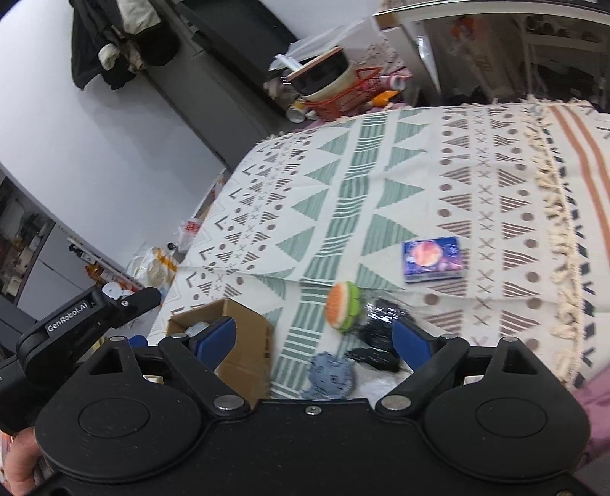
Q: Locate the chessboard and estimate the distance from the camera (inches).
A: The camera can't see the chessboard from here.
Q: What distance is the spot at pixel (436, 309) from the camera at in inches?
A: Approximately 11.7 in.
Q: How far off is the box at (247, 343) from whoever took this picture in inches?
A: Approximately 13.7 in.
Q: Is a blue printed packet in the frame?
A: Yes.
